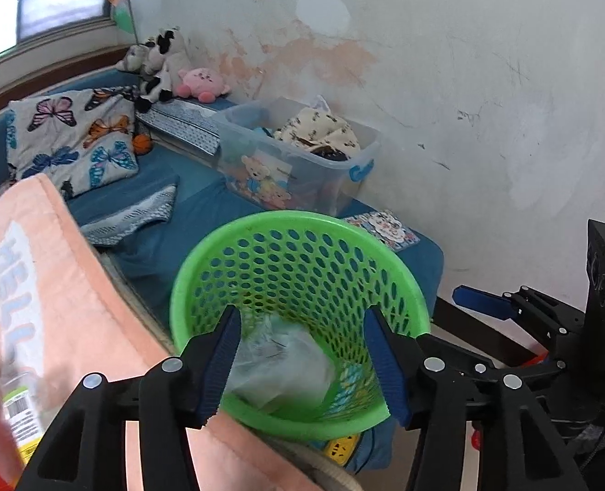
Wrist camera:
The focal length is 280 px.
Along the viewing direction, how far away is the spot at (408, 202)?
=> 0.871 m
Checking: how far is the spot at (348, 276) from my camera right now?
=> 0.400 m
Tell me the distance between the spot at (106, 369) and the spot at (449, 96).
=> 0.885 m
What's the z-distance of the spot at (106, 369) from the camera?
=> 0.184 m
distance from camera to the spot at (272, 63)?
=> 0.848 m
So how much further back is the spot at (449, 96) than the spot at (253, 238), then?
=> 0.262 m
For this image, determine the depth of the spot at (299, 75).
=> 0.826 m
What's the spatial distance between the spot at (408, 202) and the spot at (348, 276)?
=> 0.578 m
